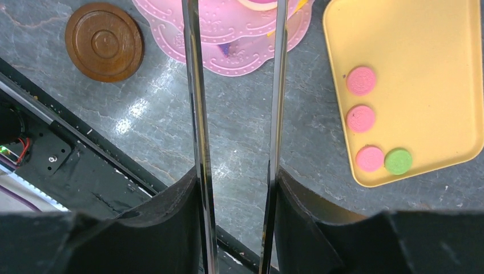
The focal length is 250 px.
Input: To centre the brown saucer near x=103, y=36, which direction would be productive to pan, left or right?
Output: left
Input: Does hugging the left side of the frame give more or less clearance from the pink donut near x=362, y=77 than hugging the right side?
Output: more
